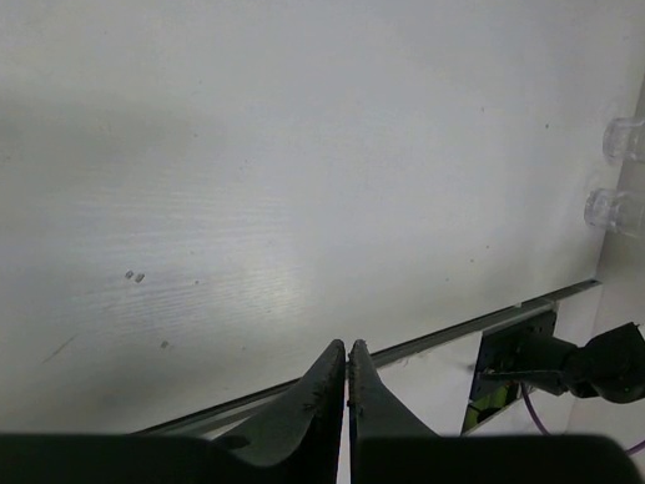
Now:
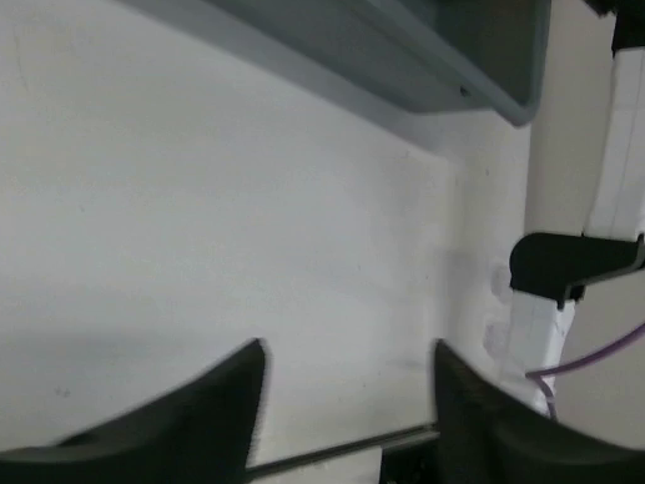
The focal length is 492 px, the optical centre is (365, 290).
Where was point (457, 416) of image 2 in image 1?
on the gripper
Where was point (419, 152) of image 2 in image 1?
out of view
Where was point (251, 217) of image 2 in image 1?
[368, 23]
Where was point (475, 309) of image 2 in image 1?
[584, 170]
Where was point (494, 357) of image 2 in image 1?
[592, 227]
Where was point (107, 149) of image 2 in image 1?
out of view
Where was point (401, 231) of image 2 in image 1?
[529, 61]
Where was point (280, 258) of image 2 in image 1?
[399, 90]
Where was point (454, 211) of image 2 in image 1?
[585, 38]
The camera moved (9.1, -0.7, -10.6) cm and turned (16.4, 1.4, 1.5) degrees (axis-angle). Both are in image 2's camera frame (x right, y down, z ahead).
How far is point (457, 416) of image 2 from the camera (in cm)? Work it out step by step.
In image 1: it moves with the camera, so can't triangulate
Depth by eye ≈ 10.5 cm
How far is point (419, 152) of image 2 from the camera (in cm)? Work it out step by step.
In image 1: out of view, so can't triangulate
Depth by eye ≈ 60.9 cm
